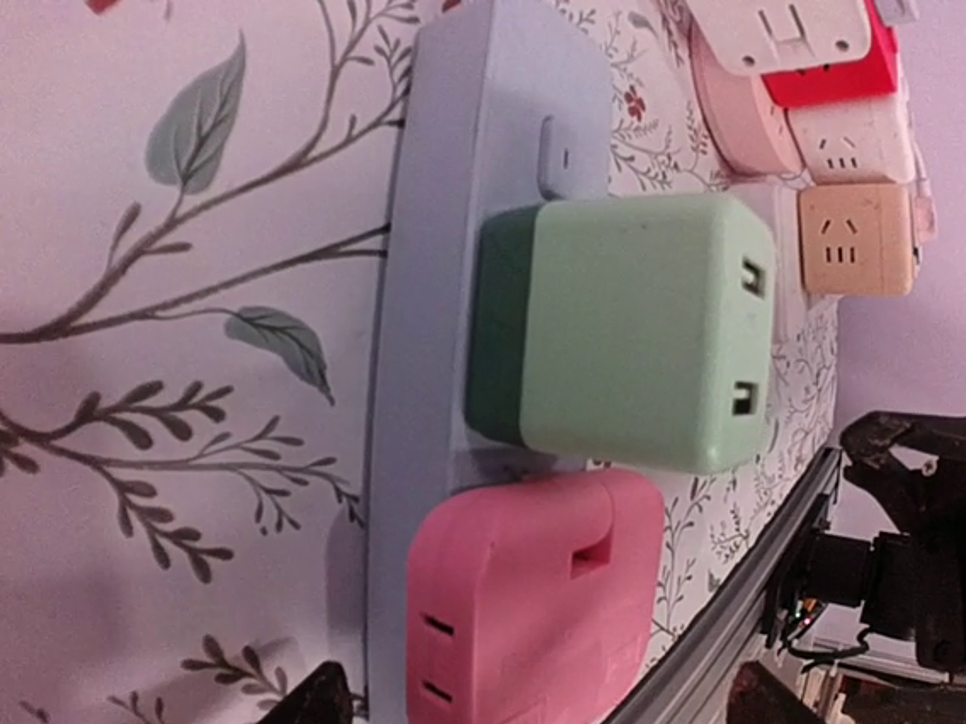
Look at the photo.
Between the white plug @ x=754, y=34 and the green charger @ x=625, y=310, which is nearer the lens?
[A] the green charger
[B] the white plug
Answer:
[A]
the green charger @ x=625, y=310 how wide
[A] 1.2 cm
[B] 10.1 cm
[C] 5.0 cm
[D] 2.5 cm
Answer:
[C]
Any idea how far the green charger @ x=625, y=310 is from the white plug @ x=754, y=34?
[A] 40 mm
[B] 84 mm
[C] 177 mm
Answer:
[C]
